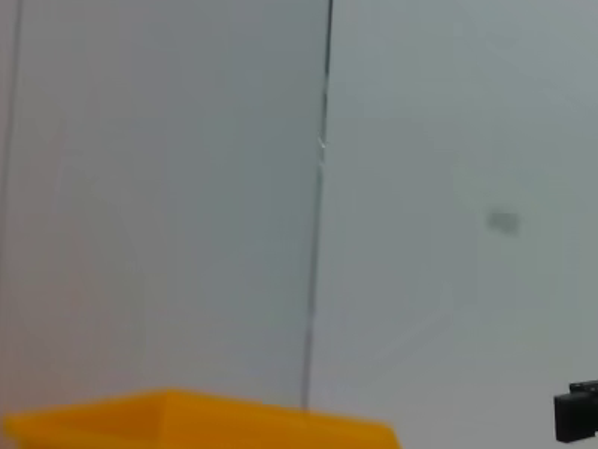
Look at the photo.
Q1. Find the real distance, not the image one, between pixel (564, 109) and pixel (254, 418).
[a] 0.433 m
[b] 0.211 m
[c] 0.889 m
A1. a

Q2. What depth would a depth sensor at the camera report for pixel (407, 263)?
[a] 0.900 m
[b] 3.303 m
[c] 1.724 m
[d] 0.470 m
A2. a

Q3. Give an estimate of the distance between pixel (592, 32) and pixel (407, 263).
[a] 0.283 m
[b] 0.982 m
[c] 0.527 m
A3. a

